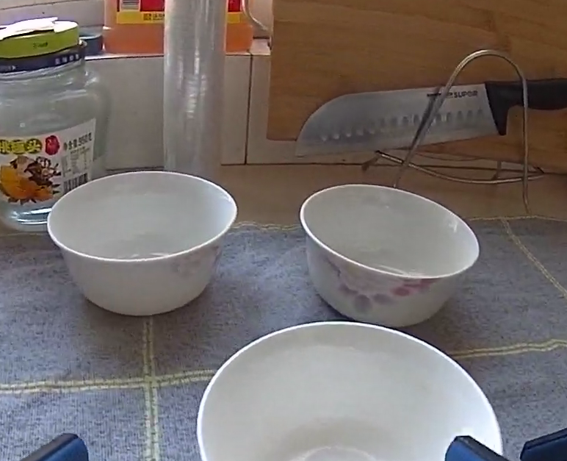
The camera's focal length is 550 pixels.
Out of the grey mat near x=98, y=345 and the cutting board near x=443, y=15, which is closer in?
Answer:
The grey mat.
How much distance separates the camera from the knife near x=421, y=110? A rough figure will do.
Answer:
43 cm.
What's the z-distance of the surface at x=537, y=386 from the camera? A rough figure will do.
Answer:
28 cm.
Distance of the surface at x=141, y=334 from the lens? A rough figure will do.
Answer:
29 cm.
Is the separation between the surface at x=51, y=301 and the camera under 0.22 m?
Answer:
No.
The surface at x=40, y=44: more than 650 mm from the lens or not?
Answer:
No.
